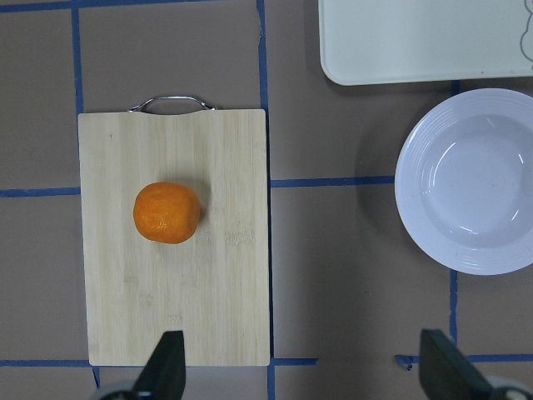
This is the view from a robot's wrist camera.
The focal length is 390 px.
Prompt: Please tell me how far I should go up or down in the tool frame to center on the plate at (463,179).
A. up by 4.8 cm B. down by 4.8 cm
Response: A

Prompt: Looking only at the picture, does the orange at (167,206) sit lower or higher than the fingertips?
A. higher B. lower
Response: A

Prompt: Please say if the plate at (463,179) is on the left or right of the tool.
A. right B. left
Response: A

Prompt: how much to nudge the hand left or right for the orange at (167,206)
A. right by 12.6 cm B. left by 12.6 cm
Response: B

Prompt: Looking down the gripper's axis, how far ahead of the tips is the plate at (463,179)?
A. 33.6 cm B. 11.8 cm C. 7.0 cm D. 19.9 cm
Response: A

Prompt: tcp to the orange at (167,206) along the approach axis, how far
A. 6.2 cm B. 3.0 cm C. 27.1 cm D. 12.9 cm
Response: C

